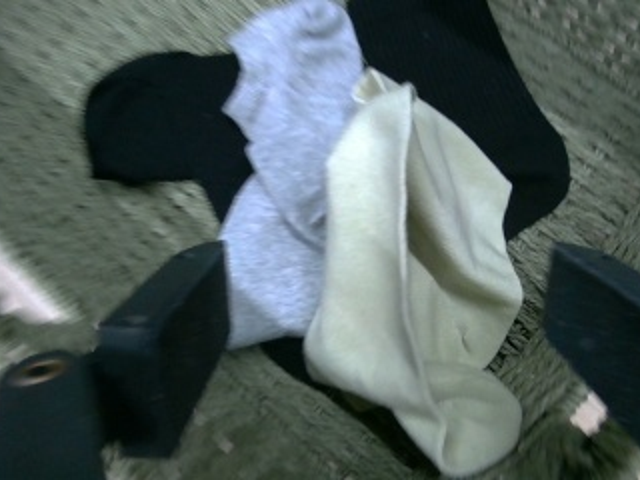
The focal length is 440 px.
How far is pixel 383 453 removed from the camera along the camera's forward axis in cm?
21.0

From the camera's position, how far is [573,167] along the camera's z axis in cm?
21.5

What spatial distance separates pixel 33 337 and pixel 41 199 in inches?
5.77

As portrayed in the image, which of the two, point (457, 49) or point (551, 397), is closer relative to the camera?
point (551, 397)

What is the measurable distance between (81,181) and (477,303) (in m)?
0.221

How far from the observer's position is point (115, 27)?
0.261 m

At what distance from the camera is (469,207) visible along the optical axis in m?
0.203

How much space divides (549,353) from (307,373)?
0.111m

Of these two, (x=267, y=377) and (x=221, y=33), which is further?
(x=221, y=33)

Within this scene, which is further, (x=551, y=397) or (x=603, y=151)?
(x=603, y=151)

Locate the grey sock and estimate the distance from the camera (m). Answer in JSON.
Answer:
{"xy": [283, 171], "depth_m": 0.205}

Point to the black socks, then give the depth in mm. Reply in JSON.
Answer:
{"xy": [155, 115], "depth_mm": 236}

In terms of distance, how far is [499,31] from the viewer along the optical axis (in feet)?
0.751

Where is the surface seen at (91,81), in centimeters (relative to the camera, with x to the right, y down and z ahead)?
(-13.1, -9.2, 25.8)

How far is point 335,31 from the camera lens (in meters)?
0.230

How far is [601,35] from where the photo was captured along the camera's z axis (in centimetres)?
20.5

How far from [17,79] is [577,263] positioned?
1.006 feet

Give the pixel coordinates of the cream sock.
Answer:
(415, 301)

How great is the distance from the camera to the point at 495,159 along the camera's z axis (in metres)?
0.208

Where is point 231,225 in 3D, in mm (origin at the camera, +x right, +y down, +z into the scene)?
(-42, -7, 212)
